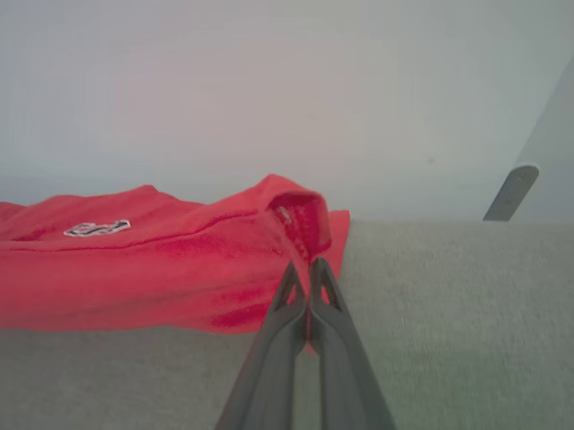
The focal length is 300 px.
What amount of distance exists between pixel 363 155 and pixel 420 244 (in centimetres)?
15.7

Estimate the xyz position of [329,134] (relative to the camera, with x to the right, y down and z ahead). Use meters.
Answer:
(0.052, -0.097, 0.354)

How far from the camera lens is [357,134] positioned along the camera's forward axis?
34.8cm

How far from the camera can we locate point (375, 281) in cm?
22.9

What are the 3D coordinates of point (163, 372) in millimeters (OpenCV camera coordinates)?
(-81, 105, 198)

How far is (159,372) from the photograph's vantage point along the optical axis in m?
0.20

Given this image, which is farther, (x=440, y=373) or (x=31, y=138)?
(x=31, y=138)

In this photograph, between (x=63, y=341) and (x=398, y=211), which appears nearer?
(x=63, y=341)

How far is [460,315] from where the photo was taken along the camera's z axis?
20.4 centimetres

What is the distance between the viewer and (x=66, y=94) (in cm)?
35.6

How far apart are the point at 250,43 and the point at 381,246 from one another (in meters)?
0.24

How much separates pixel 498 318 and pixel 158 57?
1.284 feet

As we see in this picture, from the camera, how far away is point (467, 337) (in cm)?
19.2

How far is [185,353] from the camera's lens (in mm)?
205

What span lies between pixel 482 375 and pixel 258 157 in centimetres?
32.2

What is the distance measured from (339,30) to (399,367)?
29.2 cm

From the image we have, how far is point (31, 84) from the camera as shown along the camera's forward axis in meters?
0.35

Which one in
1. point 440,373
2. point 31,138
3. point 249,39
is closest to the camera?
point 440,373

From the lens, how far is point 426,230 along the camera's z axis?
0.26 meters

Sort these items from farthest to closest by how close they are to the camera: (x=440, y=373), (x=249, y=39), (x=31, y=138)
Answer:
(x=31, y=138), (x=249, y=39), (x=440, y=373)

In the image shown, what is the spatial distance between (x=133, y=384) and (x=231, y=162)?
0.28 meters

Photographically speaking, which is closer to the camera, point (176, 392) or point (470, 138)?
point (176, 392)

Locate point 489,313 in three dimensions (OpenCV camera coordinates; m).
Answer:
(0.146, 0.072, 0.202)
